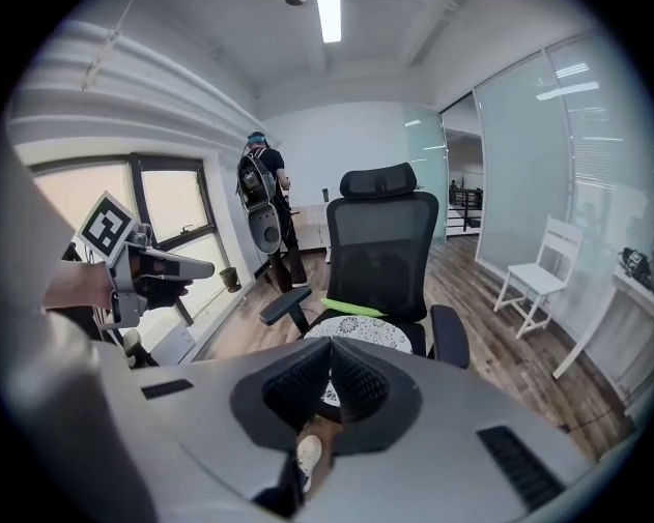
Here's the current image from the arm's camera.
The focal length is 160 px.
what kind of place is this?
Office room with wood-look flooring
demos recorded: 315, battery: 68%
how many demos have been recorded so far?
315 demos have been recorded so far.
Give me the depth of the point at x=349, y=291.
73.7 centimetres
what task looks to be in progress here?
It's not clear, but the gripper camera is facing an office chair while people with handheld gear move around the room.
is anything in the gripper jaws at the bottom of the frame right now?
No, the gripper doesn't appear to be holding anything.
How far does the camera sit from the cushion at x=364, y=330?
59.8 centimetres
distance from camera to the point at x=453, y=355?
25.1 centimetres
